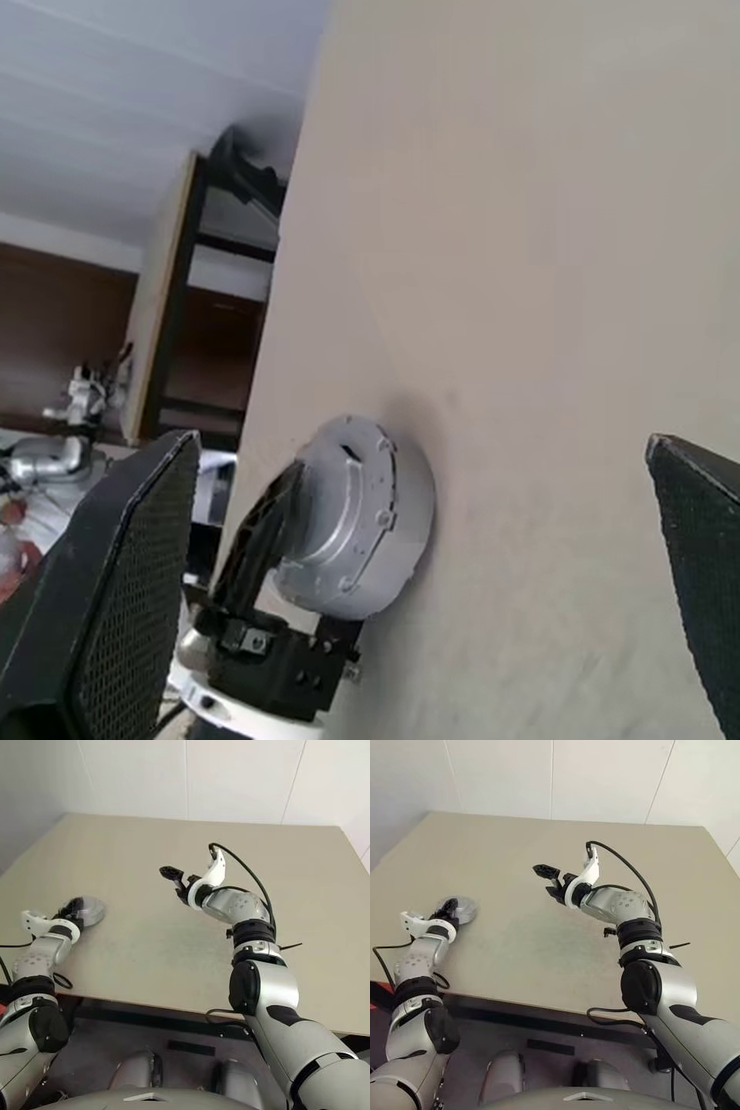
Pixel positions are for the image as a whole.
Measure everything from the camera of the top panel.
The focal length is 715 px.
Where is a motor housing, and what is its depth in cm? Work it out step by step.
Location: (356, 513)
Opposite edges: (337, 616), (372, 422)
Apparent span = sqrt((372 - 337)**2 + (616 - 422)**2) = 197 px
True span ~ 8.7 cm
Distance from the camera = focal length * true span / apparent span = 715 * 8.7 / 197 = 31.6 cm
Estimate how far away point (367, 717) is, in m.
0.33
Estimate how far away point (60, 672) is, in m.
0.06
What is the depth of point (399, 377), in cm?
36.6
